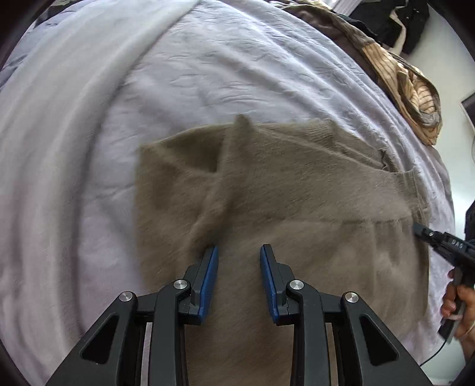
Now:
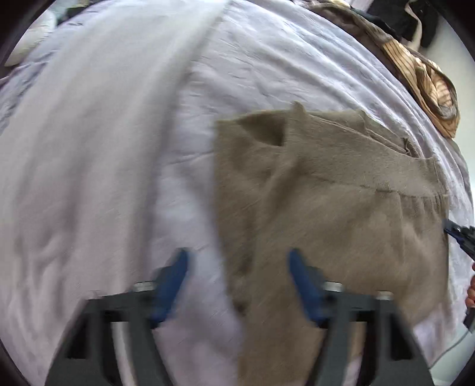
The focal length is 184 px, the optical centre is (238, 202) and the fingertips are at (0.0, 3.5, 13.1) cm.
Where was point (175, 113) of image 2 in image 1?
[100, 137]
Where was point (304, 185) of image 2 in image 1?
[243, 226]
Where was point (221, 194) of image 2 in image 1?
[143, 237]
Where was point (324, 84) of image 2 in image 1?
[287, 90]
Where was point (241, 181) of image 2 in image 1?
[166, 222]
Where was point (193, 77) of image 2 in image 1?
[127, 90]
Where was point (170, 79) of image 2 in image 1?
[103, 94]
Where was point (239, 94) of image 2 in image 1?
[174, 107]
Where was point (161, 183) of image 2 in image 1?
[85, 223]
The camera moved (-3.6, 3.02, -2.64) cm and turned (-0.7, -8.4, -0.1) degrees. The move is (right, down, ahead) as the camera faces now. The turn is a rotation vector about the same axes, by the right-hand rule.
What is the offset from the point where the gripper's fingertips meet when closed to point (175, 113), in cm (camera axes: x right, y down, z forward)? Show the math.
In image 1: (100, 137)
Lens distortion: too large to triangulate
Estimated depth ≈ 14.7 cm
Right of the camera ≈ -5.8 cm
Down from the camera ≈ -8.1 cm
Offset = (right, down, depth) − fingertips = (-5.8, -8.1, 14.7) − (0.0, 3.5, 13.1) = (-5.8, -11.6, 1.6) cm
Is that point where the fingertips would close? no
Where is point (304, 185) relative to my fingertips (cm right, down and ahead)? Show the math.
In image 1: (243, 226)
Lens distortion: small
Corrected for the turn = (243, 226) rotated by (0.7, 8.4, 0.1) degrees = (270, 224)
Shift in y = 224 − 185 = 39 px
Pixels from centre = 224 − 202 = 22 px
Depth = (focal length × move down − pixels from centre × move ahead) / shift = (184 × 3.02 − 22 × (-2.64)) / 39 = (555.68 − (-58.08)) / 39 = 613.76 / 39 = 15.7 cm
Right of the camera ≈ 5.9 cm
Down from the camera ≈ -1.5 cm
Offset = (right, down, depth) − fingertips = (5.9, -1.5, 15.7) − (0.0, 3.5, 13.1) = (5.9, -5.0, 2.6) cm
Is that point where the fingertips would close? no
